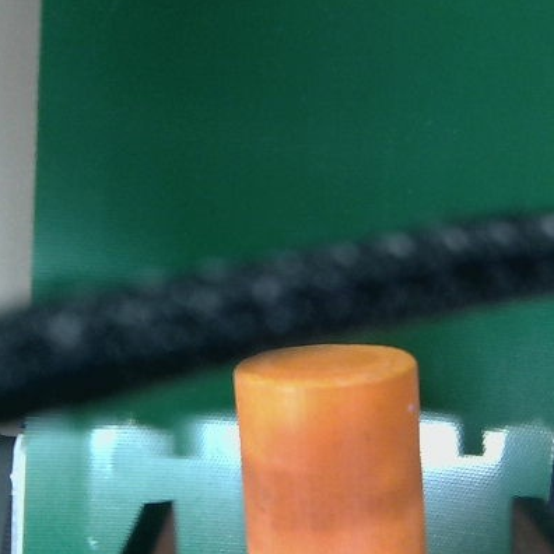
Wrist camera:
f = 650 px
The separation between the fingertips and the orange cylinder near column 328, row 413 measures 41 millimeters.
